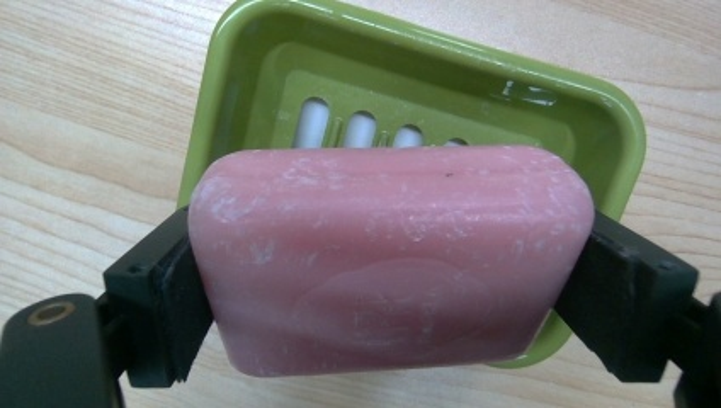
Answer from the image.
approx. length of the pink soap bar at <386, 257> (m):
0.071
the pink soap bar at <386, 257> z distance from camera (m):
0.063
